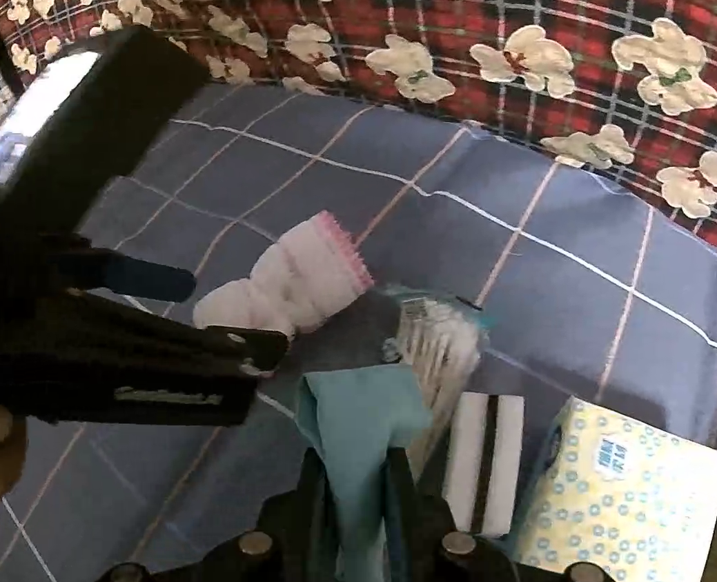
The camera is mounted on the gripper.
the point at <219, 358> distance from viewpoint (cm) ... 13
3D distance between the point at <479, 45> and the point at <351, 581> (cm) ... 32
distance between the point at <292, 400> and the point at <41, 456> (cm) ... 19
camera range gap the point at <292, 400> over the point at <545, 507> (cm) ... 9
